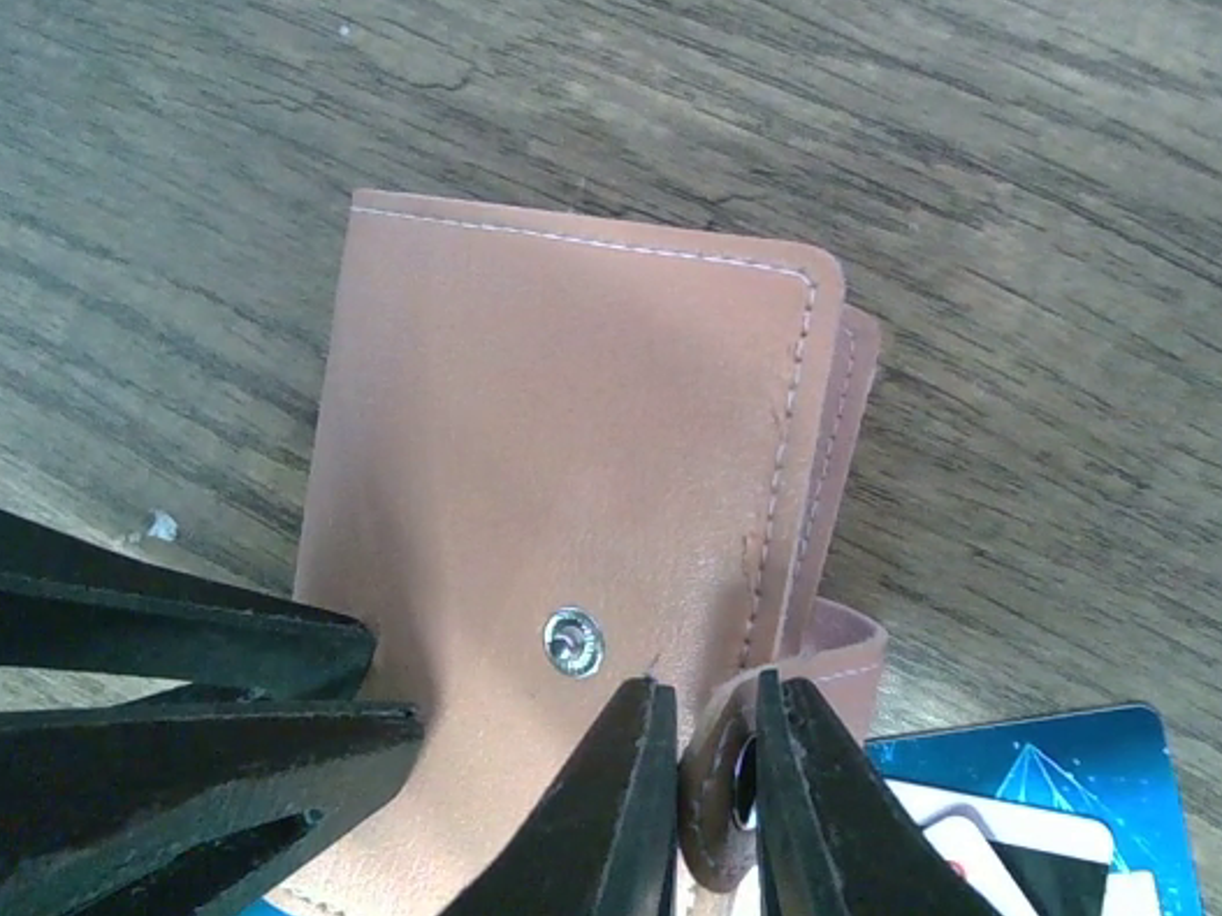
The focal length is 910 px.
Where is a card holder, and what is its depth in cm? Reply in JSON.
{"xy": [590, 418], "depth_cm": 11.0}
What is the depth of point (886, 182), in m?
0.13
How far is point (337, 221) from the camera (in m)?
0.14
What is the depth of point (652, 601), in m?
0.11
